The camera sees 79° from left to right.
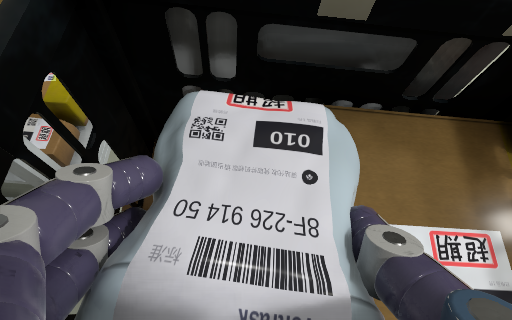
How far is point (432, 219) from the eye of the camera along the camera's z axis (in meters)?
0.224

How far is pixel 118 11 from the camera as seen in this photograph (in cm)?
20.7

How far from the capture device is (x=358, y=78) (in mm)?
253

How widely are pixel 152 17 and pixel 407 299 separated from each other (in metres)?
0.215

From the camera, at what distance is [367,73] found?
0.809 feet

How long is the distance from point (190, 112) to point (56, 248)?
3.45 inches

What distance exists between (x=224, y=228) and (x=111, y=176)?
0.040 metres

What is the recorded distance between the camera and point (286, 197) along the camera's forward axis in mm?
112

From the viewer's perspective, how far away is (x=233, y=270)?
0.092 meters

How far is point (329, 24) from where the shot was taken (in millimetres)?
207

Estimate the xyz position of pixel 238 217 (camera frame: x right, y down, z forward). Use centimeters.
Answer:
(-0.6, 1.9, 10.4)

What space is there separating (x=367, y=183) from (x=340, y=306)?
15.6cm

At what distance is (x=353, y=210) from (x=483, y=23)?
16.7 cm

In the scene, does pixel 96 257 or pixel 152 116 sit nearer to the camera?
pixel 96 257

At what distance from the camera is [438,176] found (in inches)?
9.41

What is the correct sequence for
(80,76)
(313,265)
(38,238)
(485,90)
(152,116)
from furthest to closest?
1. (152,116)
2. (485,90)
3. (80,76)
4. (313,265)
5. (38,238)

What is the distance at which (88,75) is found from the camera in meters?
0.216

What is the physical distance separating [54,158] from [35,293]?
2.346 feet

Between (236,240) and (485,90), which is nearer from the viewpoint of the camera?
(236,240)

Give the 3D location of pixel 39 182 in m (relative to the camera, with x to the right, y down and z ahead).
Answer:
(-0.381, 0.040, 0.546)

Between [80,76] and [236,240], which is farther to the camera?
[80,76]

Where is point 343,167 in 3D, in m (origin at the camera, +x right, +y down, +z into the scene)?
(0.036, 0.003, 0.129)

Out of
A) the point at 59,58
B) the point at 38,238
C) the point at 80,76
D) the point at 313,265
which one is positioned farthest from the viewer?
the point at 80,76
